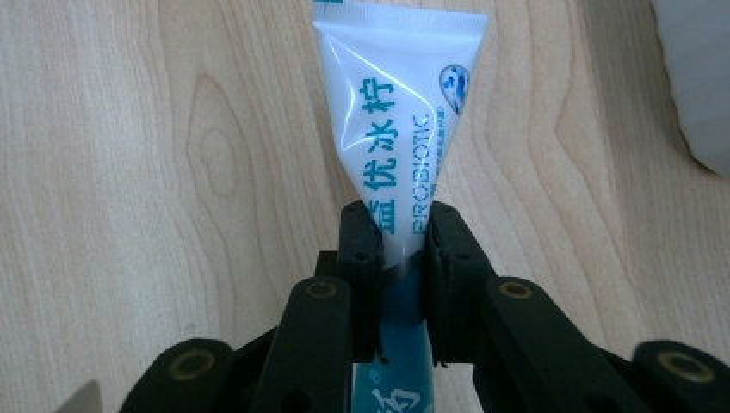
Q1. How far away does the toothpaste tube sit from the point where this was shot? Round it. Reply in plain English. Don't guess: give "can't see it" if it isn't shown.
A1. In this image, the depth of the toothpaste tube is roughly 8 centimeters.

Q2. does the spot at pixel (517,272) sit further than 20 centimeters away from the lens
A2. No.

